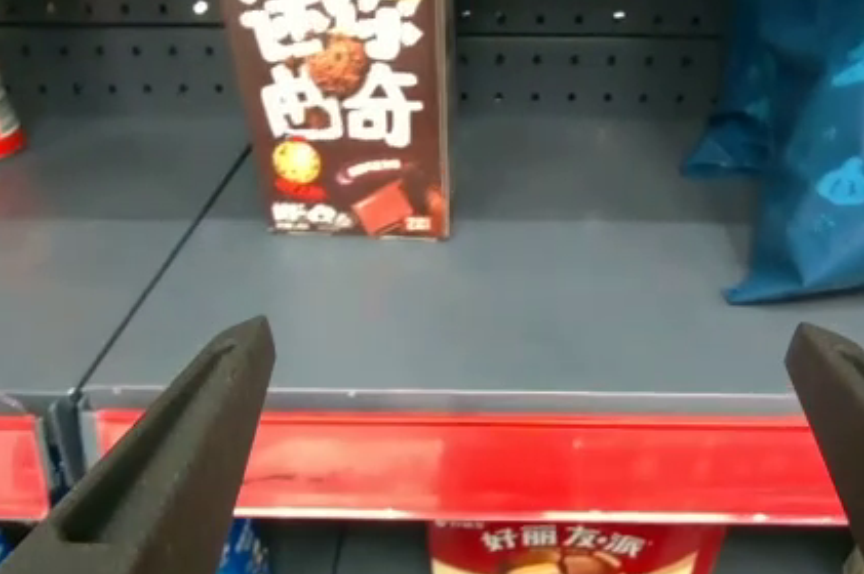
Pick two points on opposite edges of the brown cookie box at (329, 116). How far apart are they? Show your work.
Physical size ≈ 9.1 cm
Opposite edges: (249, 116), (446, 116)
Apparent size = 446 - 249 = 197 px
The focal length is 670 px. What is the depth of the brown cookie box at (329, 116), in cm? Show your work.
Depth = focal length * physical size / apparent size = 670 * 9.1 / 197 = 30.9 cm
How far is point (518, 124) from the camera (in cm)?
46.2
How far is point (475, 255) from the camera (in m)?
0.328
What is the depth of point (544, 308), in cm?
29.3
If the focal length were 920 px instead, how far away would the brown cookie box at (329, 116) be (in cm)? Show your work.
Depth = focal length * physical size / apparent size = 920 * 9.1 / 197 = 42.5 cm
